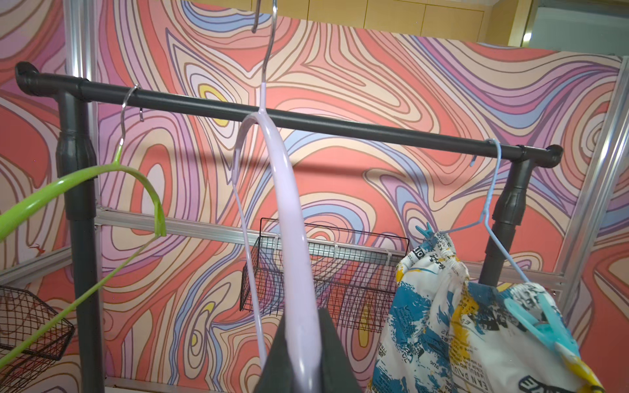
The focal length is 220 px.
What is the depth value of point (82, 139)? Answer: Maybe 25.0 cm.
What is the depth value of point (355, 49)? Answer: Maybe 51.2 cm.
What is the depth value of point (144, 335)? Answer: Maybe 61.7 cm.
